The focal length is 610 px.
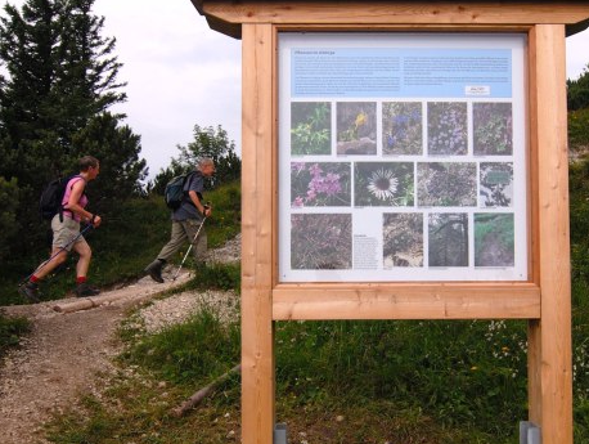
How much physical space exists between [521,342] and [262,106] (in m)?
3.01

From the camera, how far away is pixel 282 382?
461 cm

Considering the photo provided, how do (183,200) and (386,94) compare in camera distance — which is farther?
(183,200)

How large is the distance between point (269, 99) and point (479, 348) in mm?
2819

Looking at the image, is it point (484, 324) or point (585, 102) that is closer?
point (484, 324)

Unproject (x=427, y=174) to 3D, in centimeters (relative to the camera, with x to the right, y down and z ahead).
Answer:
(61, -22, 274)

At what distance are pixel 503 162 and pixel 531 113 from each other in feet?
0.82

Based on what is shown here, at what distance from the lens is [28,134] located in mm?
15961

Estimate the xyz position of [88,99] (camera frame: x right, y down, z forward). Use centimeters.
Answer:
(-550, -325, 1716)

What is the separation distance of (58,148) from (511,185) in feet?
37.6

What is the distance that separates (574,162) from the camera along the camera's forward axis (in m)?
9.41

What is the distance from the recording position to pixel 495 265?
8.82 feet

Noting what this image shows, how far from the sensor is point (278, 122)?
9.15 feet

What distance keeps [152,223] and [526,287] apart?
11.9 m

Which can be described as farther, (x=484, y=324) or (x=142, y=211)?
(x=142, y=211)

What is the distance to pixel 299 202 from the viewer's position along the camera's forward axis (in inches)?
108

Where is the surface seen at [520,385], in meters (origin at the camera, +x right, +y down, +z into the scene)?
(1.58, 1.14, 4.05)

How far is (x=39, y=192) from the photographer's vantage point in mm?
11447

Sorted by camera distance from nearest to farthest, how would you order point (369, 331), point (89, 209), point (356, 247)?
point (356, 247), point (369, 331), point (89, 209)

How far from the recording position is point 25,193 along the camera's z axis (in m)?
10.7

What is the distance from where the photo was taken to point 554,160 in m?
2.65

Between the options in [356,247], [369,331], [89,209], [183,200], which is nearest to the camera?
[356,247]

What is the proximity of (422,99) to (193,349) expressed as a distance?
3.39 metres
